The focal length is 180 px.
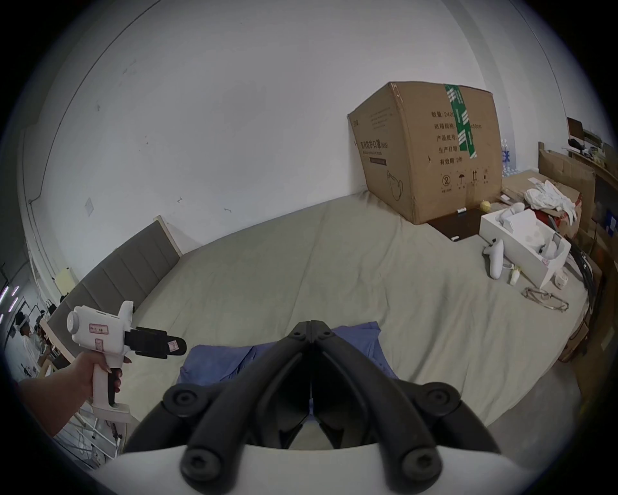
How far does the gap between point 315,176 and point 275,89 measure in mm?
608

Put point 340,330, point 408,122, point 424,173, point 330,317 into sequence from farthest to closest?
point 424,173 → point 408,122 → point 330,317 → point 340,330

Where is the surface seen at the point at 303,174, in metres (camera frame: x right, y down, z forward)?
(-0.031, -0.450, 1.062)

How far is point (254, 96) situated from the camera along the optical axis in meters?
0.807

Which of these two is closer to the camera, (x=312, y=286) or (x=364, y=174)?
(x=312, y=286)

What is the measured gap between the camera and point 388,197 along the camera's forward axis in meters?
0.775

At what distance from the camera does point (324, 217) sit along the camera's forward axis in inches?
35.14

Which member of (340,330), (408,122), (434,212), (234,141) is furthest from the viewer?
(234,141)

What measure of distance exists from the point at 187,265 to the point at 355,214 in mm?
1032

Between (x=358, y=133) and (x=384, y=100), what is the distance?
0.442 m

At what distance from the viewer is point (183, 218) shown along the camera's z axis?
1158 millimetres

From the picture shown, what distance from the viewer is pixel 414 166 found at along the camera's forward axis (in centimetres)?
48.5

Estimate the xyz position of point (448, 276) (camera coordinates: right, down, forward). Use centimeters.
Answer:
(33.0, 6.6, 34.6)

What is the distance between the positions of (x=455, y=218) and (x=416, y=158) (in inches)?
10.49

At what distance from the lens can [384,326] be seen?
1.028ft

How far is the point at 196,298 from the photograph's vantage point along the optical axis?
1.991 ft

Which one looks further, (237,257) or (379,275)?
(237,257)

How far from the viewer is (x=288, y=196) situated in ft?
3.693

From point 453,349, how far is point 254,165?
1203 millimetres

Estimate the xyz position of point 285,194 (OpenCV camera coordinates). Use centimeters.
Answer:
(-14.4, -33.7, 111.9)

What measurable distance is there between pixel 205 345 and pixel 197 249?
41.35 inches

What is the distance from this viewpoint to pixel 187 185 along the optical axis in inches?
41.09
